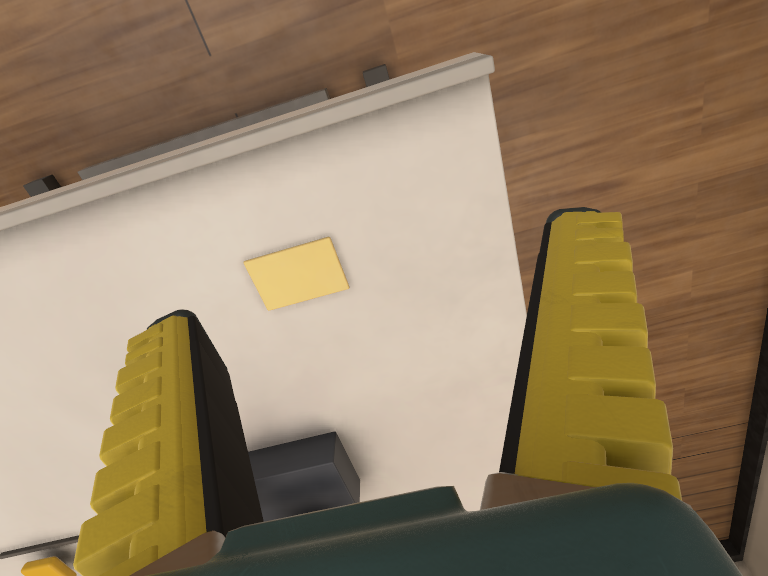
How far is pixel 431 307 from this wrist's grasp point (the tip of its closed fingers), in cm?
33.4

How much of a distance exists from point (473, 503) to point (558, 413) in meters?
0.65

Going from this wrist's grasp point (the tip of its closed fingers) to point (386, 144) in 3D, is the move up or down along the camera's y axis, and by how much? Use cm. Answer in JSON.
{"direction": "up", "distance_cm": 12.8}

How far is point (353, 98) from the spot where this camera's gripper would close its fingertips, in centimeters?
26.4

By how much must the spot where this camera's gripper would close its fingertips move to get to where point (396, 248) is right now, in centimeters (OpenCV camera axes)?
(1.6, -4.2, 29.4)

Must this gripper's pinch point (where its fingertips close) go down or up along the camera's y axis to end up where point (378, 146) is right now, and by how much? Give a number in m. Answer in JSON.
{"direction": "up", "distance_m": 0.126}

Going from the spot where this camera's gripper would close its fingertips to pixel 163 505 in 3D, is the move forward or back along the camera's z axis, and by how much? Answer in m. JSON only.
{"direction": "back", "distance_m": 0.067}

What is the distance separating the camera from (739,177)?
1300mm

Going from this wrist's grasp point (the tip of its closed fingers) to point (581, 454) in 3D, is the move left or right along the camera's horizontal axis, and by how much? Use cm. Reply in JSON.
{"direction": "right", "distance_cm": 3.0}

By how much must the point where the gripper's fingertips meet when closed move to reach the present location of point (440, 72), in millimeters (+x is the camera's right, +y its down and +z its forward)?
(46, -166, 196)

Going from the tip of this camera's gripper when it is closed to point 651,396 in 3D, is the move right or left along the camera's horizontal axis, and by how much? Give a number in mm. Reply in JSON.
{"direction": "right", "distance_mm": 45}

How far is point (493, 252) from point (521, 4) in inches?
36.52

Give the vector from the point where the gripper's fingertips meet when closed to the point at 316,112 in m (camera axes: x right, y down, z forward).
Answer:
(-0.049, -0.141, 0.208)

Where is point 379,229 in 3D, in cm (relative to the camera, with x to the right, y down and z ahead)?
(-0.4, -5.6, 42.4)

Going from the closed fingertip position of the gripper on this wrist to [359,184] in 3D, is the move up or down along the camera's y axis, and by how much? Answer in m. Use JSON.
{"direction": "up", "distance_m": 0.097}

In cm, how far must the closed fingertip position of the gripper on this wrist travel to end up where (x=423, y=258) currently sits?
30.5

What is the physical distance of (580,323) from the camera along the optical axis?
8.2 cm

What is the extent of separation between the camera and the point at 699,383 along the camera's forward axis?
1.70 m

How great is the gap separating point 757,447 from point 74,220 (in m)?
2.38

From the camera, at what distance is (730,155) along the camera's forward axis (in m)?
1.27
